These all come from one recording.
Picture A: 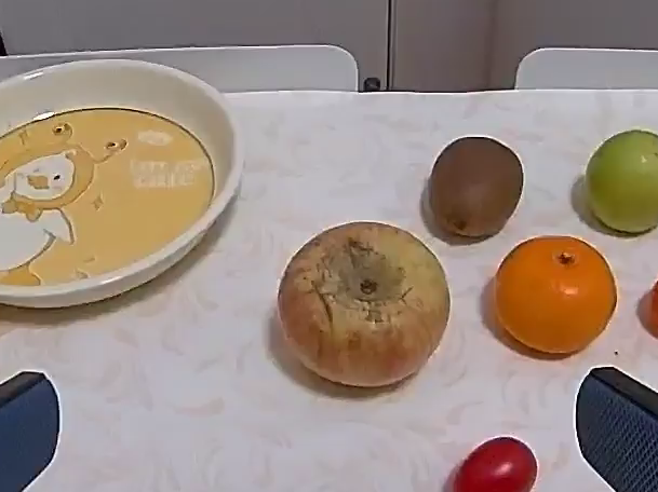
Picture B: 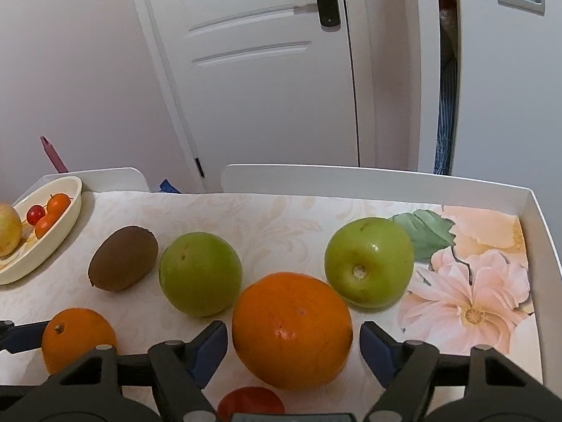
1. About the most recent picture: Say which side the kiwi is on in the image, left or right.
left
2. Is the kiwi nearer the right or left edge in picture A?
right
